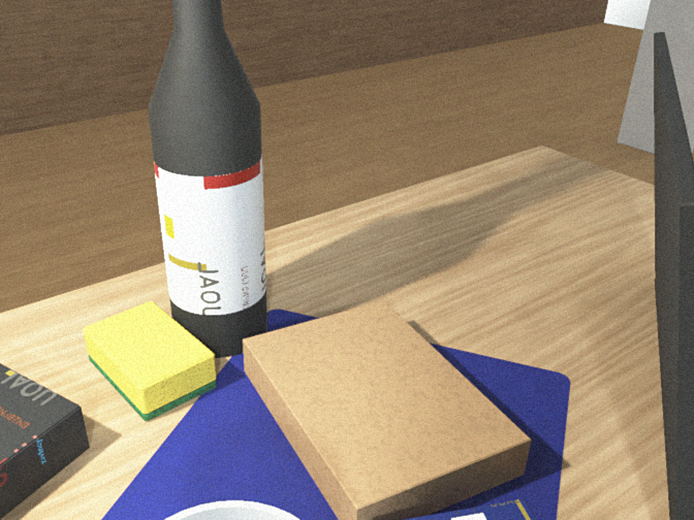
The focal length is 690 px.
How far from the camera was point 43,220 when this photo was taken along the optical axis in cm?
207.2

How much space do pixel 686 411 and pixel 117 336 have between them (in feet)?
1.189

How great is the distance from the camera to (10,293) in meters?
1.711

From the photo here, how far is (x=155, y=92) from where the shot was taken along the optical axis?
44.6 cm

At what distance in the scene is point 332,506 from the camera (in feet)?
1.320

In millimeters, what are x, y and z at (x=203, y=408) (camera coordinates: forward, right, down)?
(475, -100, 103)

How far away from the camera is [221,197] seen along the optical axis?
0.460 meters

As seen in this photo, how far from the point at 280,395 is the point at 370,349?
0.259ft

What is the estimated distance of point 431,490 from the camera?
0.393 metres

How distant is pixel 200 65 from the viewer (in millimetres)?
428

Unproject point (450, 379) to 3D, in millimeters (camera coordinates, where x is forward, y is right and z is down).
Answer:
(465, 69, 80)

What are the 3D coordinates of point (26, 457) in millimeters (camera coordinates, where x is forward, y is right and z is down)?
(391, -187, 116)

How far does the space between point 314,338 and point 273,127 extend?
8.093 ft

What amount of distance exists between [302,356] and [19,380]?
188 mm

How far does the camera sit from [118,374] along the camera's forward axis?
0.470 m

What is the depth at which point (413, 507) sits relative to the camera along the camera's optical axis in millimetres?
393

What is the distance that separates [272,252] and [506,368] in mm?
258

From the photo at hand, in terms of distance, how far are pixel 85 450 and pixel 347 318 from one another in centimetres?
20.6
